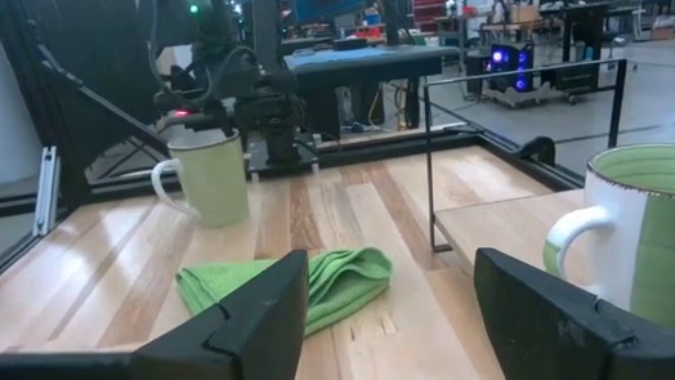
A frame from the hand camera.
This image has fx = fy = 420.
What's the distance to the white mug seen at x=210, y=177 from the camera position in cm? Round it. Answer in JSON.
Answer:
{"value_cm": 57}
Let me check the distance from the white mug seen at x=210, y=177 to the spot at pixel x=664, y=130. In cm, please. Round it. Answer in JSON.
Answer:
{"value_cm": 367}
Determine whether the spot at pixel x=338, y=54 is positioned farther from the camera than the spot at pixel x=665, y=156. Answer in JSON.
Answer:
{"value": true}
please estimate depth for the spot at pixel x=232, y=150
In cm, please. Round it. Answer in JSON.
Answer:
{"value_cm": 58}
As seen in the photo, which lies farther from the camera: the spot at pixel x=79, y=81 or the spot at pixel x=584, y=4? Answer in JSON.
Answer:
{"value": "spot at pixel x=584, y=4"}
depth from camera for the spot at pixel x=535, y=171
In cm, please. Round it. Answer in JSON.
Answer:
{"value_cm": 61}
